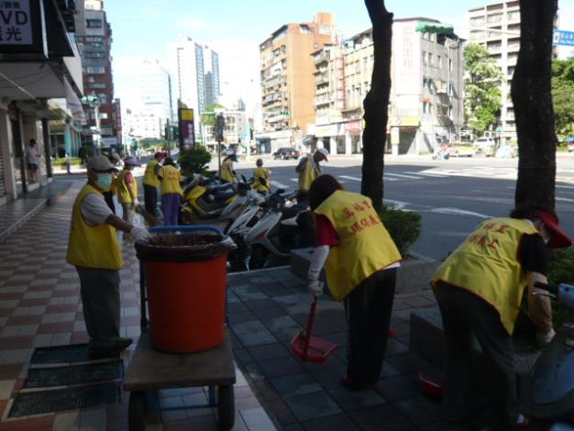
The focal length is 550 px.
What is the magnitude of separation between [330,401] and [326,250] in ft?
3.52

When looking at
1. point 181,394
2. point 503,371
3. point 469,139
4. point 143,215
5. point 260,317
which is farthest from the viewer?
point 469,139

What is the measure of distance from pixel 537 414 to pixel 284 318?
3.26 m

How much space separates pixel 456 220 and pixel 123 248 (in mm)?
7222

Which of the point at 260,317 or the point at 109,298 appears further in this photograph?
the point at 260,317

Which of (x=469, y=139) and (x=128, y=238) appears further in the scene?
(x=469, y=139)

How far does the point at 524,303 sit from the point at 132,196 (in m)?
9.24

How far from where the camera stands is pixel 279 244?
28.0 feet

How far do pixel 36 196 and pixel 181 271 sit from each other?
1713 centimetres

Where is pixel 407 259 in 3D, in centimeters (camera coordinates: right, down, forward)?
(150, 54, 679)

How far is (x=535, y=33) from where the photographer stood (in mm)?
4480

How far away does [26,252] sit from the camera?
31.6ft

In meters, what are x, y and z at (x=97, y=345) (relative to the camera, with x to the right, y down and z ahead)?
(-1.63, 1.12, 4.70)

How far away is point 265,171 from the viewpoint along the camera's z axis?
14.1 meters

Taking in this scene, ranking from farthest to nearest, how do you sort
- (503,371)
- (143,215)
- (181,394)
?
1. (143,215)
2. (181,394)
3. (503,371)

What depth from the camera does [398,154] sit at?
6181 centimetres

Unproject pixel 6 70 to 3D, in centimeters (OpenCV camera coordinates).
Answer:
(-571, -296, 1114)

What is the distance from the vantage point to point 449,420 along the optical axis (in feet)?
11.3

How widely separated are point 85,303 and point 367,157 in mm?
3897

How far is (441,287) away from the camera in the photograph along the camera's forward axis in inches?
128

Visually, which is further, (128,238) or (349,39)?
(349,39)

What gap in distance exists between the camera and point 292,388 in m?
4.13

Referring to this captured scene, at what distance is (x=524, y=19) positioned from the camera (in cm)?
454
